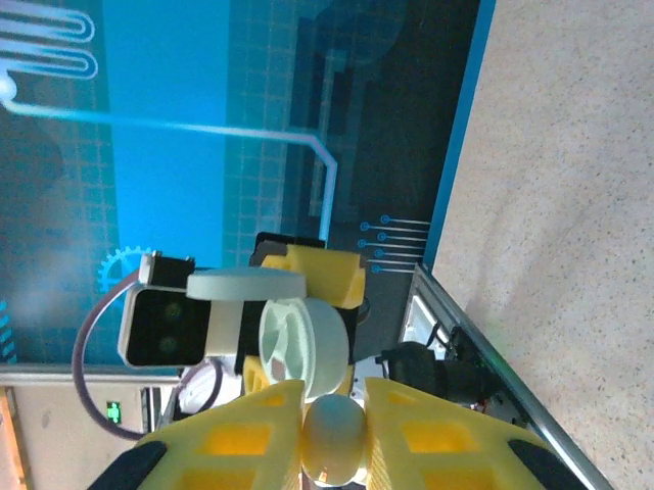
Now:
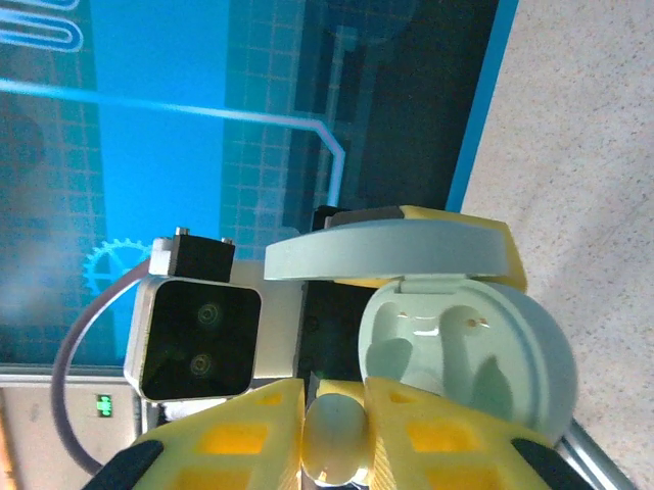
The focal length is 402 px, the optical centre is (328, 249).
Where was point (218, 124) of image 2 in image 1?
[220, 140]
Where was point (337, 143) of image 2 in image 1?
[330, 155]
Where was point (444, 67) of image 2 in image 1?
[427, 84]
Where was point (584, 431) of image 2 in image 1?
[547, 411]
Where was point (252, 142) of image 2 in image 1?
[252, 156]
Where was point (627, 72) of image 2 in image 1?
[576, 93]
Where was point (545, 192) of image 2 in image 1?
[514, 198]
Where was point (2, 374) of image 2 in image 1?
[24, 373]
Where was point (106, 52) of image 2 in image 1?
[119, 78]
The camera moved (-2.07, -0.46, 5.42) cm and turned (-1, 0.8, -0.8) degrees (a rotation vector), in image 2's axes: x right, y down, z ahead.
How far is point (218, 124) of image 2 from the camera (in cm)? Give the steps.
Match in image 1: (220, 140)
Lens distortion: small
Corrected for the turn = (220, 140) rotated by (1, -0.8, 0.8) degrees = (215, 130)
Shift in y = 130 - 124 = 6 px, too small to triangulate
Depth by eye: about 65.0 cm
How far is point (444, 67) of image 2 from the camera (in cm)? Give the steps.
Match in image 1: (427, 84)
Lens distortion: small
Corrected for the turn = (427, 84) rotated by (1, -0.8, 0.8) degrees = (424, 78)
Shift in x = 424 - 444 = -20 px
Pixels from centre = 424 - 328 = 96 px
Depth = (focal length * move right - pixels from centre * move ahead) / shift = (402 * (-2.07) - 96 * 5.42) / (-20) = (-832.14 - 520.32) / (-20) = -1352.46 / (-20) = 67.6 cm
